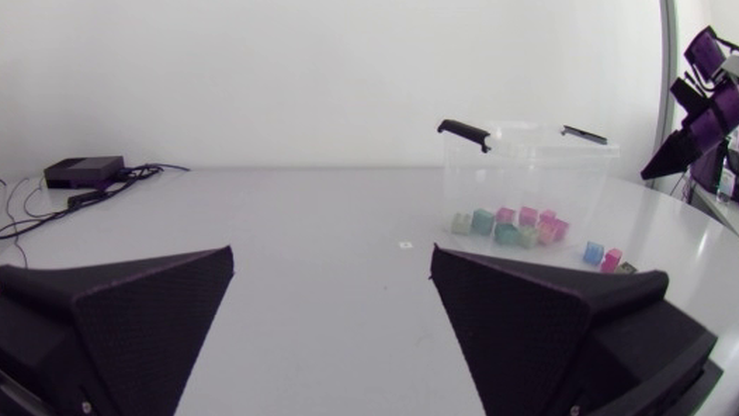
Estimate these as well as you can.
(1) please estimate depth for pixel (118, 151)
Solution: That's 0.683 m.
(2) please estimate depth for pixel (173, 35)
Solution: That's 0.591 m.
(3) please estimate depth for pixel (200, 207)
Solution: That's 0.550 m.
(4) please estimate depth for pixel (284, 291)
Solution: That's 0.362 m.
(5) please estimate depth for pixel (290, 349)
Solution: That's 0.282 m.
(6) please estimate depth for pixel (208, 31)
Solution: That's 0.608 m.
